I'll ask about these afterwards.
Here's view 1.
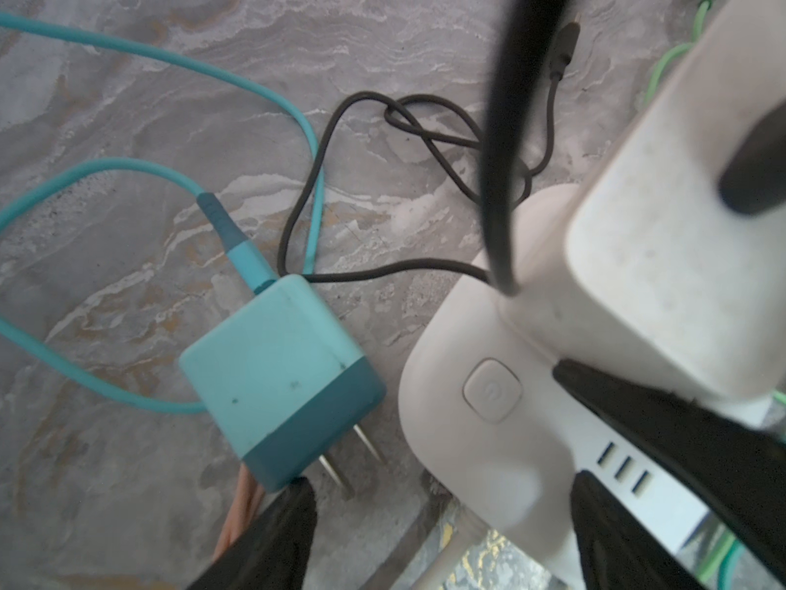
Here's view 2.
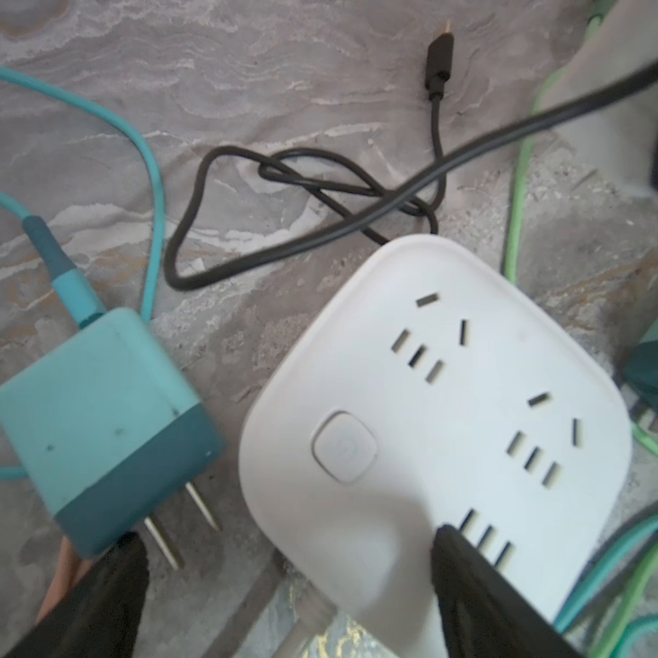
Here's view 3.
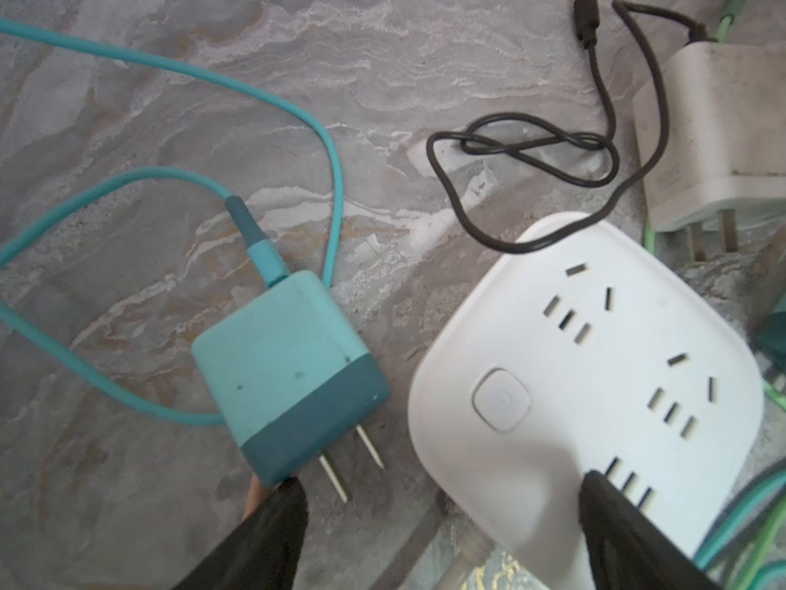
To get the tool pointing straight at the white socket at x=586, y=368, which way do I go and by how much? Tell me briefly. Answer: 1.8 inches right and 1.0 inches up.
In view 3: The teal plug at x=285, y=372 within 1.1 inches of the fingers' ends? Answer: No.
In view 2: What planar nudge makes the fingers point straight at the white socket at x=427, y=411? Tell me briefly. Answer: Approximately 1.6 inches right and 1.0 inches up.
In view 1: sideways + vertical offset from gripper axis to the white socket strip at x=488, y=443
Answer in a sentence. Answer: It needs 0.6 inches right and 0.3 inches up.
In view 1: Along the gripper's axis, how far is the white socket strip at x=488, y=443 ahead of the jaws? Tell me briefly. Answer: 0.3 inches in the pointing direction.
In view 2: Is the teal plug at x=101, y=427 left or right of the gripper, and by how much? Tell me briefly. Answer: 1.7 inches left, roughly.
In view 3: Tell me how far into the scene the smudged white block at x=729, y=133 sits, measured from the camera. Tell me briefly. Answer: About 4.5 inches from the camera.
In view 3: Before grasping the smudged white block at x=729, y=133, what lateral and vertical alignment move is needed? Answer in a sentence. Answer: Move 4.0 inches right and 3.3 inches up.
